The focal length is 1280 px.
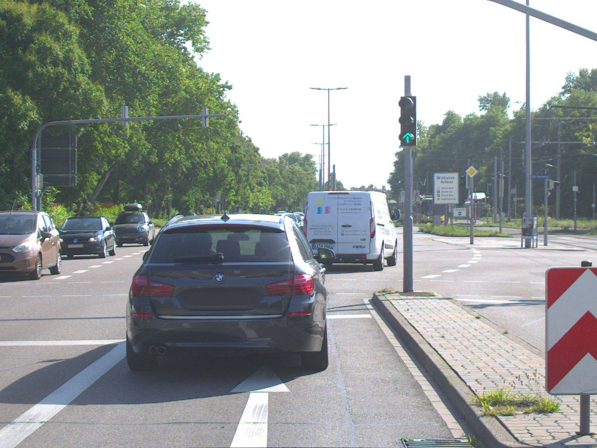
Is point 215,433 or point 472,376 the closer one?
point 215,433

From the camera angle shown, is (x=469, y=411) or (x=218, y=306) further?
(x=218, y=306)

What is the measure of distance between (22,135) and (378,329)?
40.8 metres

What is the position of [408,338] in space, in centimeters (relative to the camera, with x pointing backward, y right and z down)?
(-1494, 128, 133)

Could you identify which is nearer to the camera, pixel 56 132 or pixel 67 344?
pixel 67 344

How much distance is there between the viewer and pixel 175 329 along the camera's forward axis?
420 inches

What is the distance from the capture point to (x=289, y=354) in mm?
10686

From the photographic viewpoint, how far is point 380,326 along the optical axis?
53.9ft

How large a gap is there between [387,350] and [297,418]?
4385mm

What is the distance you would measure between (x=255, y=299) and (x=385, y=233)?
19.9m

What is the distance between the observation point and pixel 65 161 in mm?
62117

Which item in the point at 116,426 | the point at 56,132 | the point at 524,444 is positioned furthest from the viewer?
the point at 56,132

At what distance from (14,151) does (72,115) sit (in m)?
5.50

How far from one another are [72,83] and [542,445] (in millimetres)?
50867

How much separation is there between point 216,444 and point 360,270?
2243 cm

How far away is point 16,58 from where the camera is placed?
6509cm

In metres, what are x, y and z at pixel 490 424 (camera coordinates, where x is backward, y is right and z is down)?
(-8.39, 1.26, 1.30)

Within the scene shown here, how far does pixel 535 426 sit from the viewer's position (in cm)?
813

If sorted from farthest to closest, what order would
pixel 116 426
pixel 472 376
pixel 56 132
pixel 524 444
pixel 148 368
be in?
pixel 56 132, pixel 148 368, pixel 472 376, pixel 116 426, pixel 524 444

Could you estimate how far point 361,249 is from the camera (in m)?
30.5

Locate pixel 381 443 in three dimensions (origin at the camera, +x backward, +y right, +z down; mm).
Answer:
(-8441, 548, 1435)

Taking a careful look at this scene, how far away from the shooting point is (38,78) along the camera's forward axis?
5467 centimetres

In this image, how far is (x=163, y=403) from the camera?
10.2 metres
